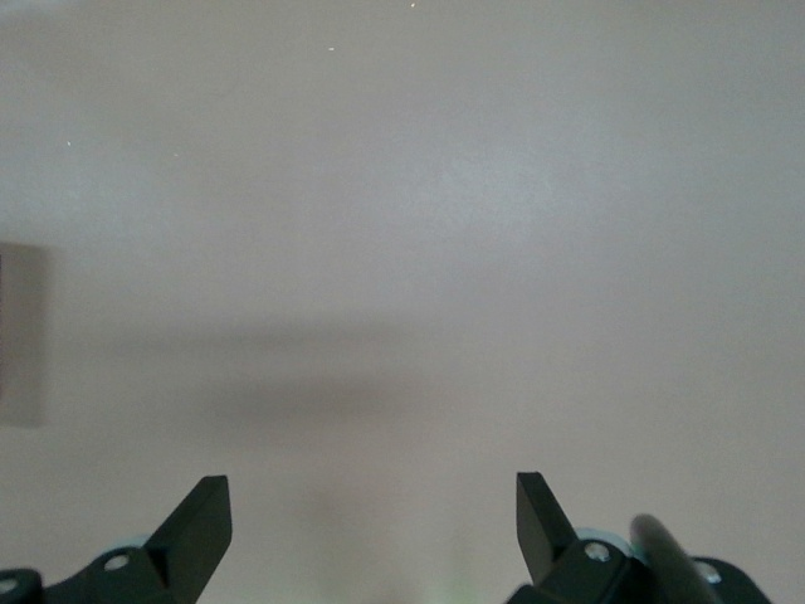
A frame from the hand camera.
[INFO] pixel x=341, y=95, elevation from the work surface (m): 0.000
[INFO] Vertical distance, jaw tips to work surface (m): 0.486
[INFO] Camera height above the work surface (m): 0.641
